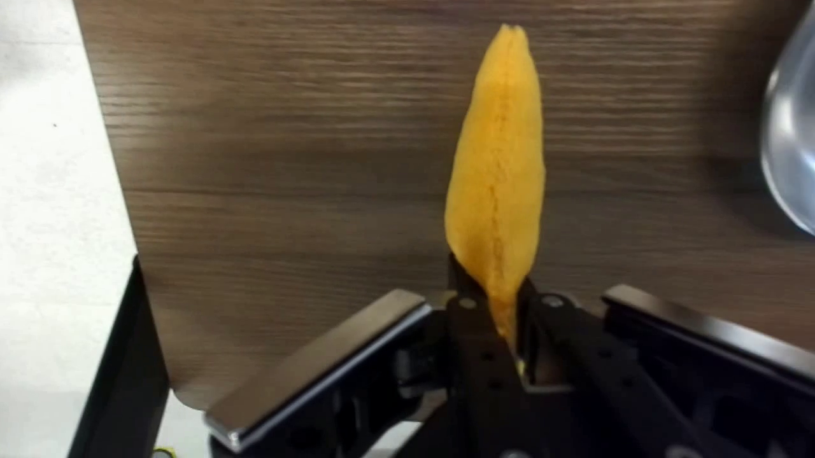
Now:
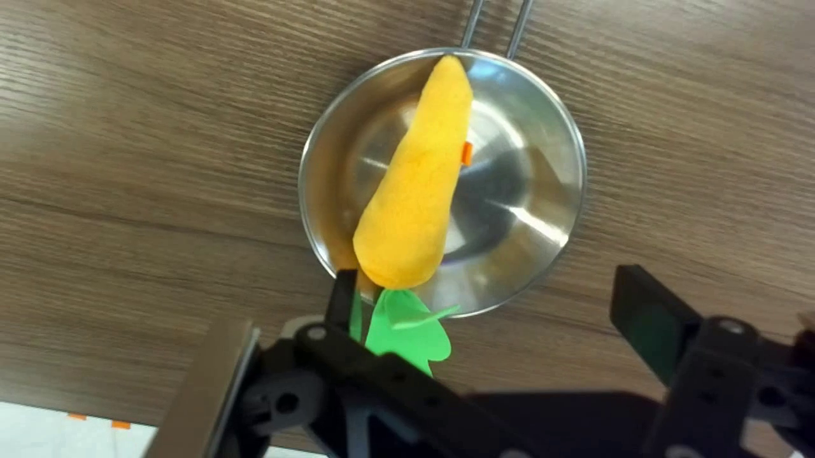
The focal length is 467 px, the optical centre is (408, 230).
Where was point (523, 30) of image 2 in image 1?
out of view
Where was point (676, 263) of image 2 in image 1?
out of view
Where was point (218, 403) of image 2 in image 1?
on the gripper
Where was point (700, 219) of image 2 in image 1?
out of view
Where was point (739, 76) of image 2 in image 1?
out of view
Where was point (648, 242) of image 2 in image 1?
out of view
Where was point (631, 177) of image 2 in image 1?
out of view
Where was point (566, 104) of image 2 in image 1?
out of view
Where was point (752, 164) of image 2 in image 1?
out of view
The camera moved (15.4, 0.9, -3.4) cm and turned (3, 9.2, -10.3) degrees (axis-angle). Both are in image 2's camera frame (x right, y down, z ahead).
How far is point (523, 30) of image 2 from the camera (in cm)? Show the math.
Same point in image 1: out of view, so can't triangulate
Depth by eye ≈ 21.8 cm
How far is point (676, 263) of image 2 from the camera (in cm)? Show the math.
Same point in image 1: out of view, so can't triangulate
Depth by eye ≈ 27.7 cm
